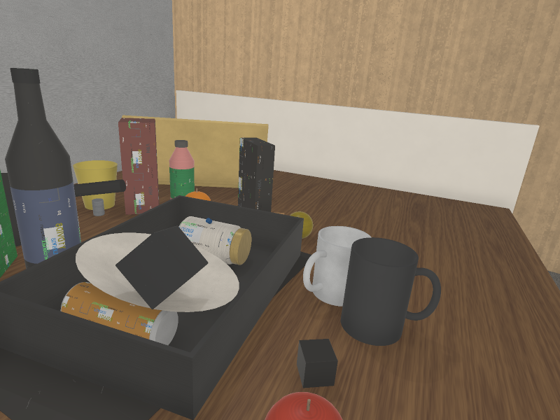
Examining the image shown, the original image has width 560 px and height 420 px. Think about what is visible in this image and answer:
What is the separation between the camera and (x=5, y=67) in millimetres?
817

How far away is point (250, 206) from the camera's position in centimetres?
79.1

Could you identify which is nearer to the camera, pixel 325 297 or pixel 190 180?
pixel 325 297

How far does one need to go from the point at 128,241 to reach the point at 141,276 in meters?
0.17

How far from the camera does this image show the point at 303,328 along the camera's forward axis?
19.45 inches

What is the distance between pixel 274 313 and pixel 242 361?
10.1 cm

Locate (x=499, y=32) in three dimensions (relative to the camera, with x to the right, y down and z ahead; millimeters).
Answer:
(1344, -1087, 2254)

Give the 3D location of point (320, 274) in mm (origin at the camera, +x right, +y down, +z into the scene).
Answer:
(61, 97, 550)

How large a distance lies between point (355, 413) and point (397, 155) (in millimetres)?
889

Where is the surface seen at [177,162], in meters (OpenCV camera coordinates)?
(-0.240, -0.112, 0.863)

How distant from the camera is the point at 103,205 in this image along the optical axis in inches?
32.99

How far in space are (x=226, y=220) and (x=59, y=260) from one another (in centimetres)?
30.1

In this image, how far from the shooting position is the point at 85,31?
3.225 ft

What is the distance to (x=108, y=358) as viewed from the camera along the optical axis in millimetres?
366

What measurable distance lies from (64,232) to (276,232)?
34.4 centimetres

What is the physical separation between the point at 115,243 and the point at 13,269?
210 millimetres

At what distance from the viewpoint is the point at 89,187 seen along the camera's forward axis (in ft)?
2.11

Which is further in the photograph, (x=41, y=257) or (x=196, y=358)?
(x=41, y=257)

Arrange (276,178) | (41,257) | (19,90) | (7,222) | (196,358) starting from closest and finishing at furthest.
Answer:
(196,358), (19,90), (41,257), (7,222), (276,178)

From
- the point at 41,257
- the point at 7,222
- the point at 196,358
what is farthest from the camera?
the point at 7,222

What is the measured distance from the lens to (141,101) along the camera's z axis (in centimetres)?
122.1

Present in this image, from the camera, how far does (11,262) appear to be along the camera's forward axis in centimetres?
59.4

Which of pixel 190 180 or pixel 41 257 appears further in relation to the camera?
pixel 190 180
